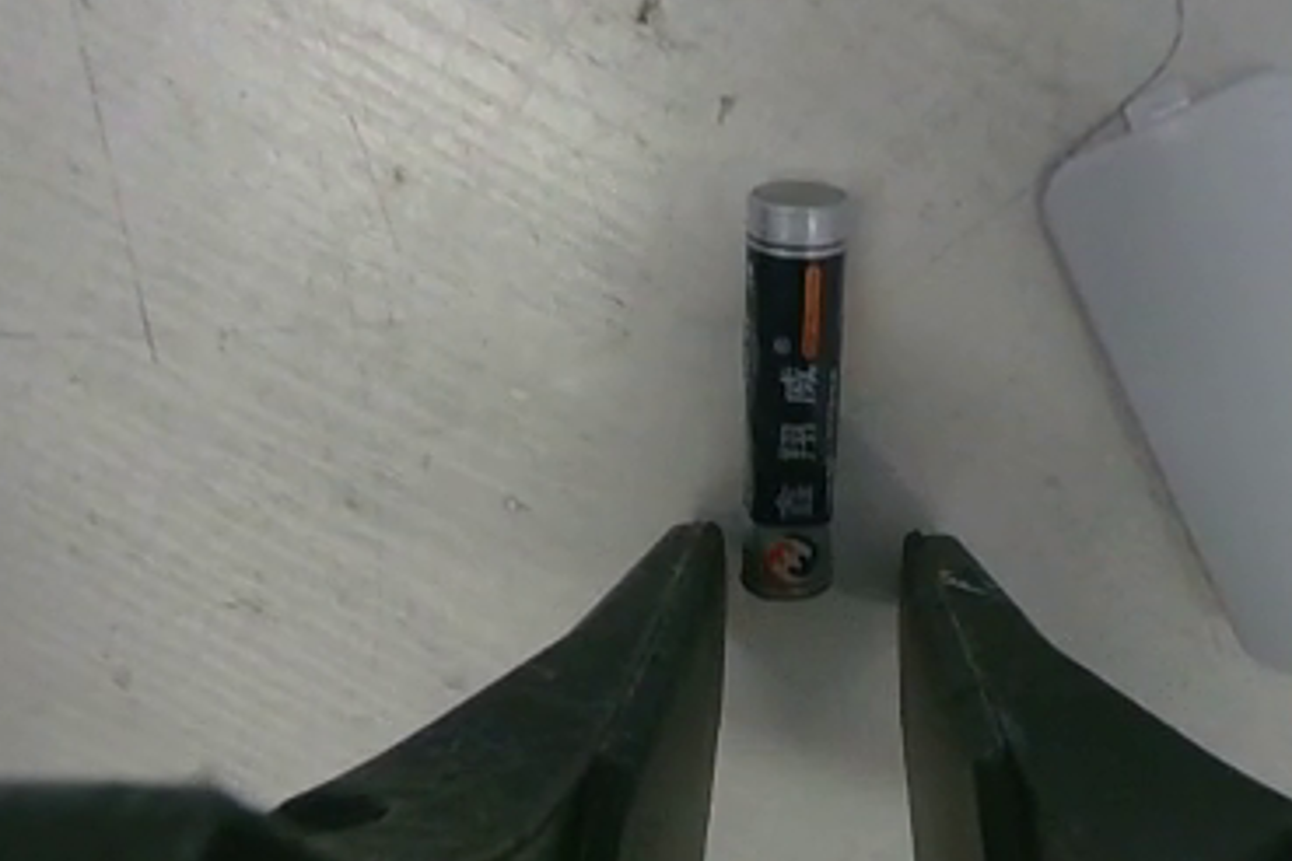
Question: How far off is the battery from whoever took this picture? Tell me briefly.
Answer: The battery sits about 12.9 cm away.

